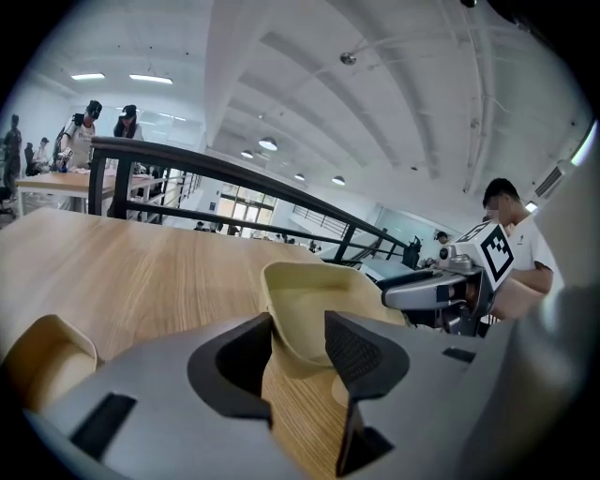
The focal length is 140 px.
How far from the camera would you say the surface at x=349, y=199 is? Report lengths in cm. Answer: 634.9
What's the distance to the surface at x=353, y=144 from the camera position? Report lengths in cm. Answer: 423.7
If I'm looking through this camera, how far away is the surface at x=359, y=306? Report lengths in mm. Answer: 174
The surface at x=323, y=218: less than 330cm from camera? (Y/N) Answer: N.
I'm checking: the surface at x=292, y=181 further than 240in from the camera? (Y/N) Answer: Y.
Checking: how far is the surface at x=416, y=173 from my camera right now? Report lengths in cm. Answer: 389.7
